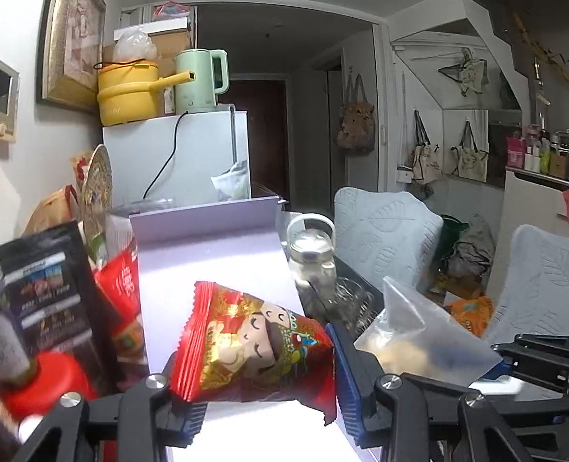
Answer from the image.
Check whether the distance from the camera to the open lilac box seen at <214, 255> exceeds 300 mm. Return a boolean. true
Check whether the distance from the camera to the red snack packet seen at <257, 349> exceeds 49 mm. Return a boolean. true
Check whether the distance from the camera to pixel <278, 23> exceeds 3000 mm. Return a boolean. false
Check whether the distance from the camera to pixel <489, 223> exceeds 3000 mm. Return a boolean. false
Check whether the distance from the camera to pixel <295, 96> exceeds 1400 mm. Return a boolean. true
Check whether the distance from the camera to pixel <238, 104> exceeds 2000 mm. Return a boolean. true
